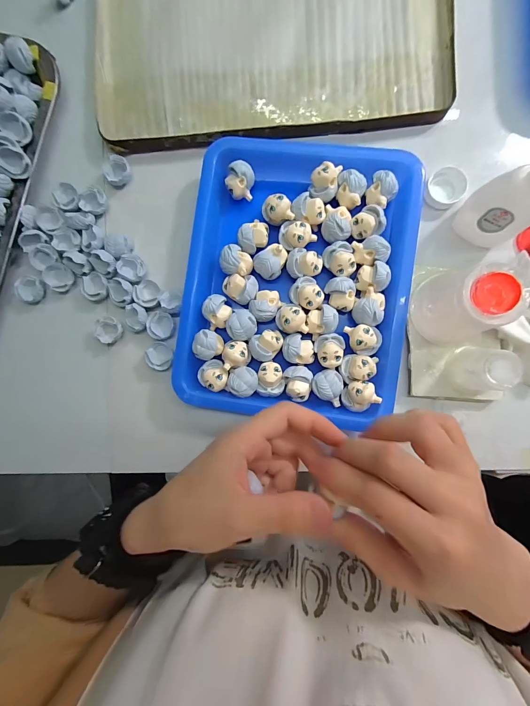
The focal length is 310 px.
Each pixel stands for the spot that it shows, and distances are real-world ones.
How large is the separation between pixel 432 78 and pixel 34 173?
35.4 cm

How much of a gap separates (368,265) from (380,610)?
0.771 feet

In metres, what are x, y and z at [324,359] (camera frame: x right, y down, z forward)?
(0.047, 0.005, 0.240)

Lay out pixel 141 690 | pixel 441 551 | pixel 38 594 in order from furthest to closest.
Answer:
pixel 38 594 → pixel 141 690 → pixel 441 551

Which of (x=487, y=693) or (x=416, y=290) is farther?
(x=416, y=290)

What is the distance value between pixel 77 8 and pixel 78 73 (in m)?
0.070

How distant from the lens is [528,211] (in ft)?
0.679

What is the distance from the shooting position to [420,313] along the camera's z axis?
0.818 ft

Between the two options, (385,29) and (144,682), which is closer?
(144,682)

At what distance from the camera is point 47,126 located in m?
0.277

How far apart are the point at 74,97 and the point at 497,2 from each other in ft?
1.226

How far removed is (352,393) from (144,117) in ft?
0.984

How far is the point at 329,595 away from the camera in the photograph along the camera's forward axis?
0.206m

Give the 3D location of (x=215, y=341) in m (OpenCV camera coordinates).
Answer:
(-0.039, -0.009, 0.243)

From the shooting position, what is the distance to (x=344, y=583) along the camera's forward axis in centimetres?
21.1

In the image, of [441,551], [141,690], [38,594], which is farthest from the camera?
[38,594]

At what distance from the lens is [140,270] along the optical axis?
271 millimetres

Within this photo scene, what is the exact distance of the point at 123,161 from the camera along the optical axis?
274 millimetres

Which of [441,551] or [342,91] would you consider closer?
[441,551]

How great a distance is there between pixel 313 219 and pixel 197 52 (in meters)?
0.184

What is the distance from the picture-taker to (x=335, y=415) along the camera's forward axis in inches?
9.78

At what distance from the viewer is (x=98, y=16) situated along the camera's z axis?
286 millimetres

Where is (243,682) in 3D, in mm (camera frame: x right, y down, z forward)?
(-11, 164, 153)
